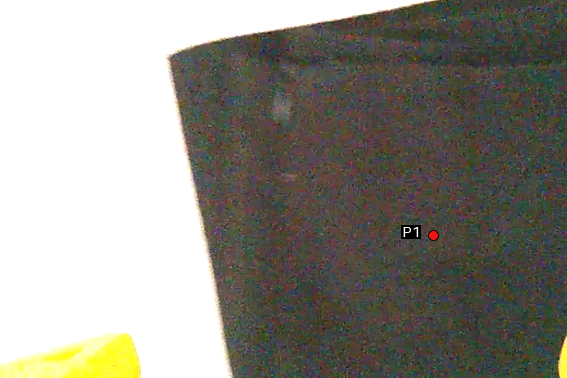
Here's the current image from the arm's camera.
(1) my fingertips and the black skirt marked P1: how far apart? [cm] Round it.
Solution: 11 cm
